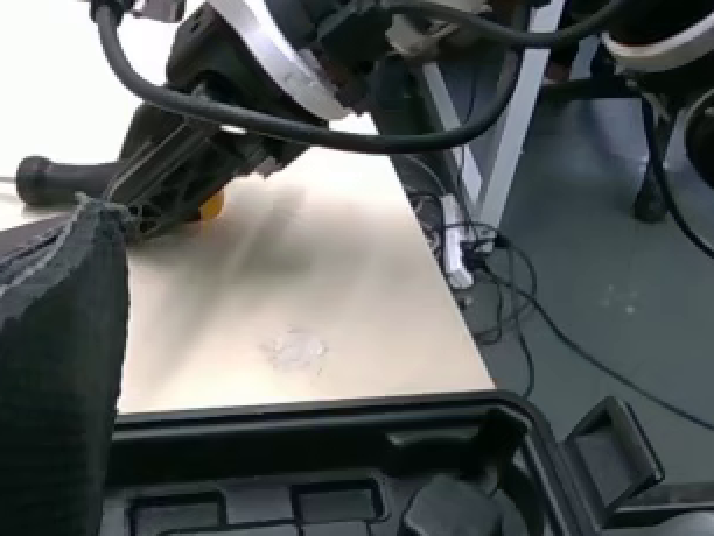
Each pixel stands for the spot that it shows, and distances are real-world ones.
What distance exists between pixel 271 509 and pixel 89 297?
0.720 feet

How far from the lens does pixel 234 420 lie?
0.974ft

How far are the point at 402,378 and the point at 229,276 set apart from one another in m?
0.093

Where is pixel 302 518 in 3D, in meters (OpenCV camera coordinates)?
(-0.017, 0.080, 0.289)

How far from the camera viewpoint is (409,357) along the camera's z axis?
35.9cm

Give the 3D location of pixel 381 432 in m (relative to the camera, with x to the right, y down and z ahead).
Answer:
(0.008, 0.055, 0.305)

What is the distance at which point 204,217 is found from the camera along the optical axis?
426 millimetres

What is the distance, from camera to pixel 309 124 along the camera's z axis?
1.145ft

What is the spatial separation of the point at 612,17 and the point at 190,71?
0.498ft

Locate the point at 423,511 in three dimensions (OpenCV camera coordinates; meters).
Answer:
(0.021, 0.076, 0.284)

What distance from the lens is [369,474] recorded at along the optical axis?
302 millimetres

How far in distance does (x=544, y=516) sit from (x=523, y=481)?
1.7 cm

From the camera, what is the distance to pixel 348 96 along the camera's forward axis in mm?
343

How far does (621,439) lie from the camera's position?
299mm

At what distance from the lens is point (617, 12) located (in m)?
0.306

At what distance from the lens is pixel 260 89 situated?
340 millimetres
